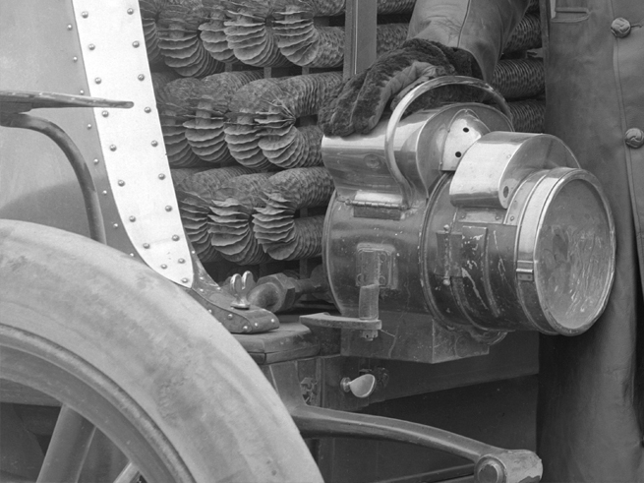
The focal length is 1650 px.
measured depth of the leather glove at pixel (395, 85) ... 175 cm
